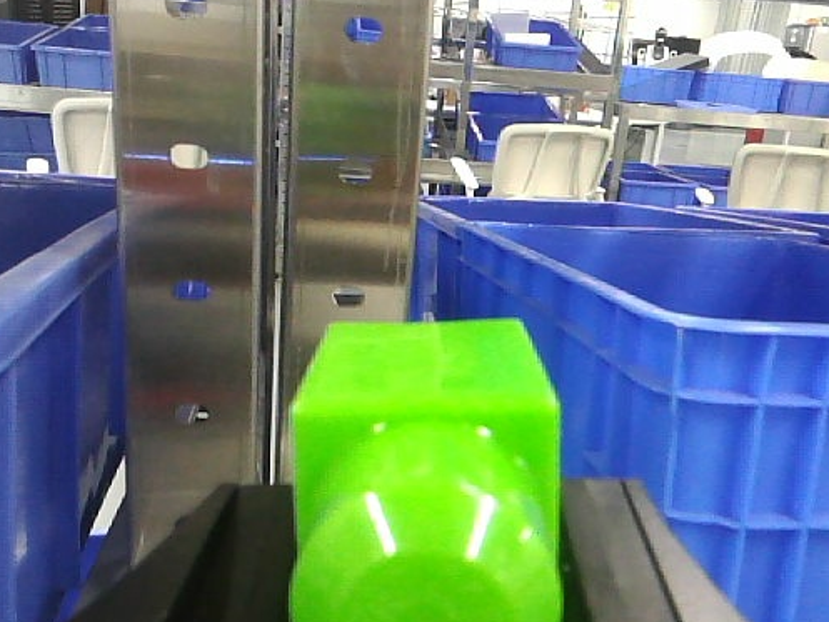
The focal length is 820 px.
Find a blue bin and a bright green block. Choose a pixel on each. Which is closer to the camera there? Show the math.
Blue bin: pixel (9, 372), depth ≈ 24.6 cm
Bright green block: pixel (424, 604), depth ≈ 7.8 cm
Comparison: 7.8 < 24.6
Answer: bright green block
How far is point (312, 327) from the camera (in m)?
0.306
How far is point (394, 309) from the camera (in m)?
0.310
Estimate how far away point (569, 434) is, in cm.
40.6
